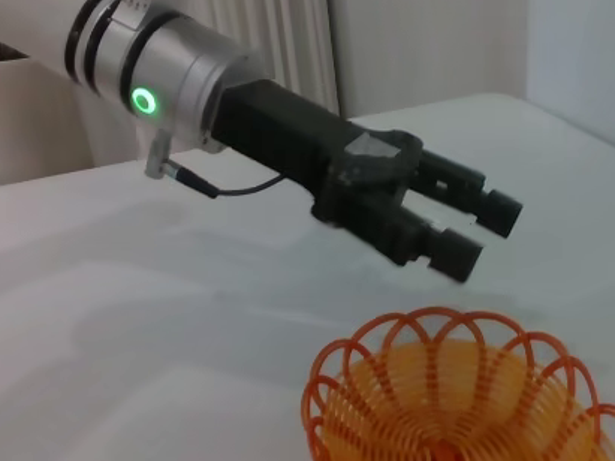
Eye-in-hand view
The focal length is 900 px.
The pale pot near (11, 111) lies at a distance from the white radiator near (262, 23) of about 53.4 cm.
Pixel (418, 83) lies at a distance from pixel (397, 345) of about 89.0 cm.
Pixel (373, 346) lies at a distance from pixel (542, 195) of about 23.4 cm.
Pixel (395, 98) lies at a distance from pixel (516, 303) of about 93.6 cm.
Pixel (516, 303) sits 51.9 cm from the camera.
